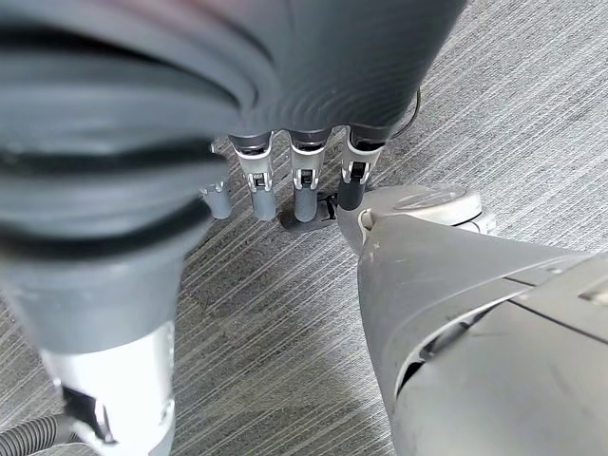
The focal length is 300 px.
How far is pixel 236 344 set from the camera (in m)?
0.630

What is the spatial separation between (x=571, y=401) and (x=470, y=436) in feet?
0.096

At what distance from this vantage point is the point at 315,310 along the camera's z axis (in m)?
0.596

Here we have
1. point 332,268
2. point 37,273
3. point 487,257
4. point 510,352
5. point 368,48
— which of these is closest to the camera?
point 37,273

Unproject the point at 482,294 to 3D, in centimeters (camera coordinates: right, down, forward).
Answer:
(7.8, 2.1, 12.3)

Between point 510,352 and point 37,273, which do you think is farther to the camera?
point 510,352

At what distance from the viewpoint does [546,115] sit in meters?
0.484

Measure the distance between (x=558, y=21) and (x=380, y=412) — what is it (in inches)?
29.81

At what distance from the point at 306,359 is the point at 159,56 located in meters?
0.636

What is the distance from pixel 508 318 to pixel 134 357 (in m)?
0.120

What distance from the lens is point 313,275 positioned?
58.2cm

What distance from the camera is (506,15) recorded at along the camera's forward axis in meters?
0.465

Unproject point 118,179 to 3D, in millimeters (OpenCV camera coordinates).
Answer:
(-27, -10, 47)

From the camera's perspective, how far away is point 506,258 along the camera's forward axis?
139mm

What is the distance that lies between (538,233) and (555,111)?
19.9 cm

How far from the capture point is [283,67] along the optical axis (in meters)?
0.068

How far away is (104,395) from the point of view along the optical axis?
0.061 m

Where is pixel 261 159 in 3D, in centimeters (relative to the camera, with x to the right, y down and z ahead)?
(-1.5, -4.5, 15.9)

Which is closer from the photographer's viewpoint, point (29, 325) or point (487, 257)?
point (29, 325)

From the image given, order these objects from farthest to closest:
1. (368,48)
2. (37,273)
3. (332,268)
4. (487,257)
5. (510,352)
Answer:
(332,268) > (487,257) > (510,352) > (368,48) > (37,273)

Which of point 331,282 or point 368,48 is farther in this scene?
point 331,282

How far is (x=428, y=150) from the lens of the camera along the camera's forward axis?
1.687 feet

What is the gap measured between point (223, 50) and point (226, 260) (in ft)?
1.825
